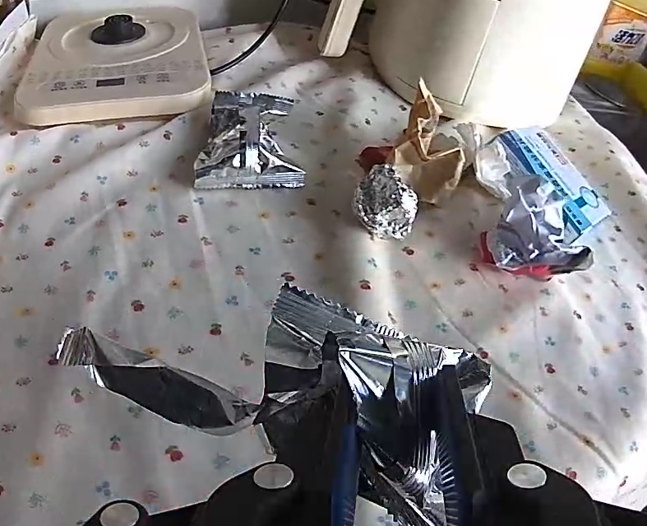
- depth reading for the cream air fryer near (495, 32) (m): 0.397
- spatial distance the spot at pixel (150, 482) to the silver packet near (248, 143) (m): 0.224
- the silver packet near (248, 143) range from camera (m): 0.336
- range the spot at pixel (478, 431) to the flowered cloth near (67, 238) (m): 0.279
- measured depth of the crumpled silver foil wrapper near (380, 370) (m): 0.120
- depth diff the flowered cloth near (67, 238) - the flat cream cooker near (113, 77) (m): -0.093
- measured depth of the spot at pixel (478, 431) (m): 0.088
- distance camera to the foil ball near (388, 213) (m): 0.315
